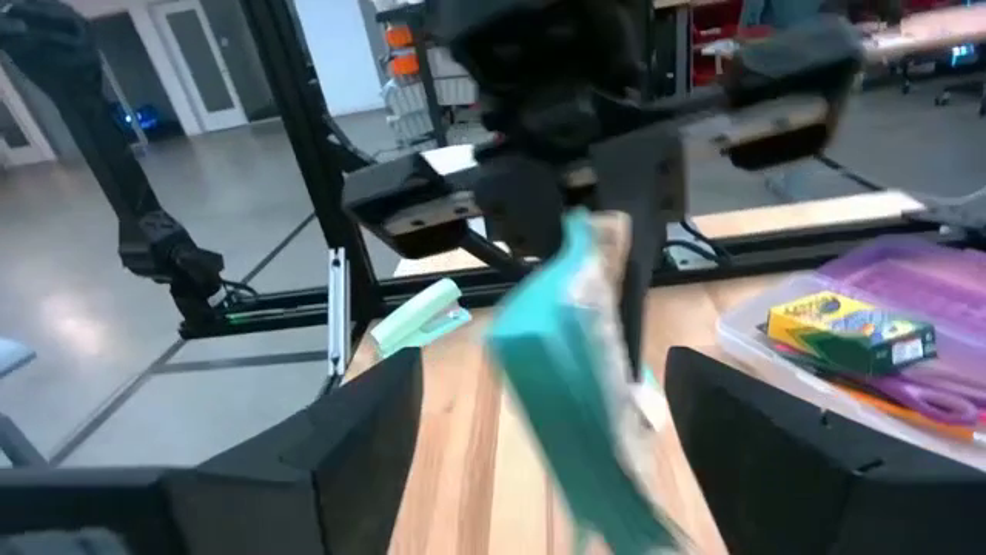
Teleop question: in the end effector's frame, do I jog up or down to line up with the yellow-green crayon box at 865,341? It's down.
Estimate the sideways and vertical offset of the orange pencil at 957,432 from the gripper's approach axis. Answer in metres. It's 0.319 metres right and 0.170 metres down.
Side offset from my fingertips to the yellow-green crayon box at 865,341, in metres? About 0.286 metres right, I think.
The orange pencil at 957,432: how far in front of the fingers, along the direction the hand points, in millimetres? I'd say 197 millimetres.
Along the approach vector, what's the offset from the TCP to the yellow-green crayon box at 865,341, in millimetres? 258 millimetres.
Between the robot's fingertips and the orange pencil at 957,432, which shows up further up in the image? In the image, the robot's fingertips appear further up.
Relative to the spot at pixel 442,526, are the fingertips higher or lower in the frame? In the frame, the fingertips appear higher than the spot at pixel 442,526.
